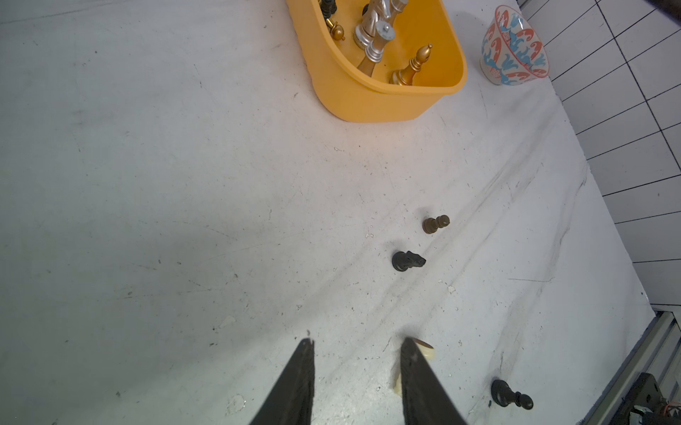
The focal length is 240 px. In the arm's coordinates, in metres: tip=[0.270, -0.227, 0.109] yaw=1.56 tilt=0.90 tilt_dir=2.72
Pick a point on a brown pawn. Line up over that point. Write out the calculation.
Brown pawn: at (431, 223)
Where the gripper would land: (294, 326)
Offset right in the picture ≈ 0.129 m
Offset up in the picture ≈ 0.086 m
Picture right, in the arm's axes = (cos(yaw), sin(yaw)) = (cos(1.56), sin(1.56)) = (0.011, 1.000)
Picture up, in the arm's axes = (-sin(yaw), cos(yaw)) = (-1.000, 0.011)
Move = offset right × picture right + offset up × picture up = 0.129 × (0.011, 1.000) + 0.086 × (-1.000, 0.011) = (-0.085, 0.130) m
Target = tip + move = (0.270, -0.227) + (-0.085, 0.130) = (0.185, -0.097) m
Length of the move = √((-0.085)² + 0.130²) = 0.155 m
Lined up before the move (within 0.02 m)? 0.155 ≥ 0.02, so no
